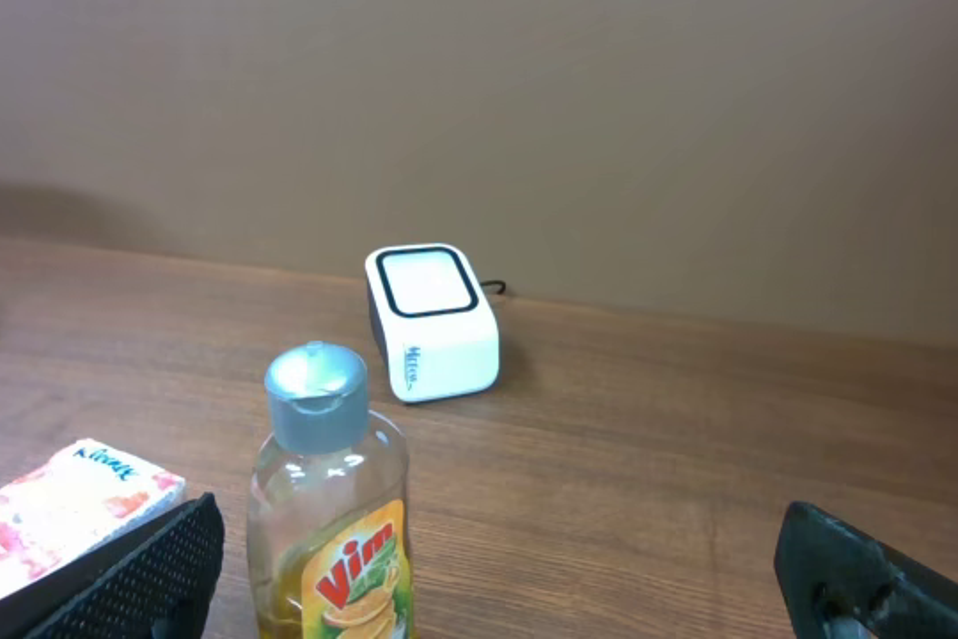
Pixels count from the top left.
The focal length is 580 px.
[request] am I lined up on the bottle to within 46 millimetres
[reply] no
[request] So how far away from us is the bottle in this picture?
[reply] about 188 millimetres
